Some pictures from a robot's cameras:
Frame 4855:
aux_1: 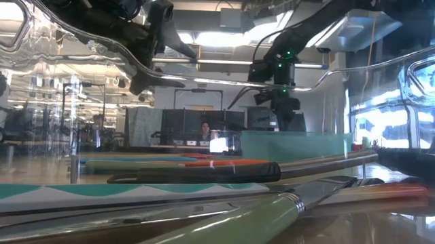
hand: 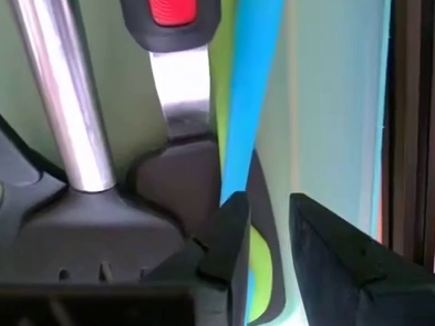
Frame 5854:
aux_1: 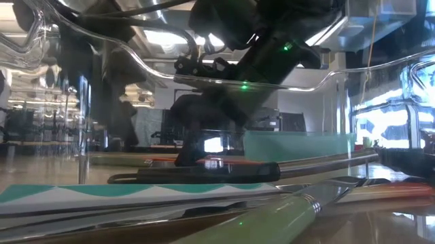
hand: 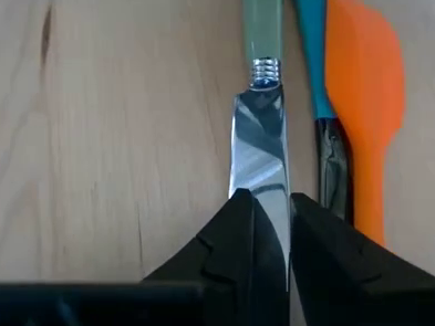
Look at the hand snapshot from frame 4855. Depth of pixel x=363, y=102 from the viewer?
about 16.5 centimeters
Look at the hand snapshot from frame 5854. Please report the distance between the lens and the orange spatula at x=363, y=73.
about 9.7 centimeters
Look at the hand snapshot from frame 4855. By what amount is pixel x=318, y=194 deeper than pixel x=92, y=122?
about 5.6 centimeters
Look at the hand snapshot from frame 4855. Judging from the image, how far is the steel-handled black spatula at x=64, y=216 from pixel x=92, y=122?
about 5.6 centimeters
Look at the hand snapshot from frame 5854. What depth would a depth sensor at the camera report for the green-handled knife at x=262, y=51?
about 9.7 centimeters
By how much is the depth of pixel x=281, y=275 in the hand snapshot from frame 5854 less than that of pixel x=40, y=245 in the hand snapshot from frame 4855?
8.1 centimeters
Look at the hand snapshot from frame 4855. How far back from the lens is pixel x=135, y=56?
about 15.1 centimeters
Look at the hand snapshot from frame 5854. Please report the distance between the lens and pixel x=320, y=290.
about 7.9 centimeters
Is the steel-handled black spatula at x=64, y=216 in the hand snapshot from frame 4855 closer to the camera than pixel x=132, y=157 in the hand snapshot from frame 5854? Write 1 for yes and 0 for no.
0
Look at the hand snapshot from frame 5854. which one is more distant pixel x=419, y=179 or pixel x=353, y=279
pixel x=419, y=179
